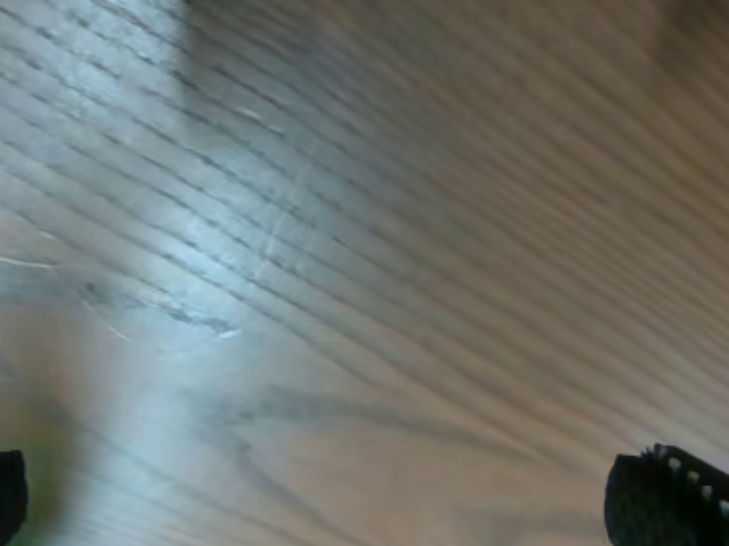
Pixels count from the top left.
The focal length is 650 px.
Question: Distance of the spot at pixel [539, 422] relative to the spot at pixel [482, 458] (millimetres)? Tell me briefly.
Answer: Roughly 23mm in a straight line.

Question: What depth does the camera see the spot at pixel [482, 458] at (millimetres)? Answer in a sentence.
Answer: Its depth is about 212mm.

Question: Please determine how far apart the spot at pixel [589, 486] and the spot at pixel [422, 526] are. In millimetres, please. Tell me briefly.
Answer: Roughly 58mm.

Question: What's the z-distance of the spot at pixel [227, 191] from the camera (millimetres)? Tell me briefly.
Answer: About 145mm.

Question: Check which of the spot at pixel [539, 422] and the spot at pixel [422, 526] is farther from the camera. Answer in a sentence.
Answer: The spot at pixel [422, 526] lies farther out.

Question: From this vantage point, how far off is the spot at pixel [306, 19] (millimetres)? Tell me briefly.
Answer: Roughly 122mm from the viewpoint.

